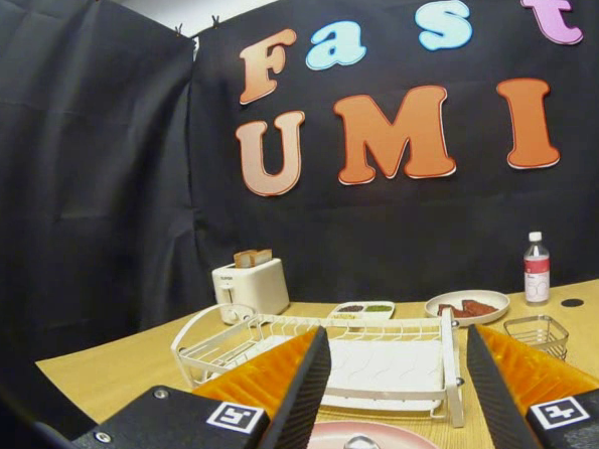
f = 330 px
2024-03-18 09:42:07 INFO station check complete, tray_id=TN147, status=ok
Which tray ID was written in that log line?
TN147
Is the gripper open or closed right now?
The gripper is open.
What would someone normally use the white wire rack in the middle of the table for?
Holding dishes while they dry
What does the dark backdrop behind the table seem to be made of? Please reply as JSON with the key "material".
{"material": "fabric"}
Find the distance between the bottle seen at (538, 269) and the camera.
0.554 m
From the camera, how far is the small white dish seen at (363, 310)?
0.761 m
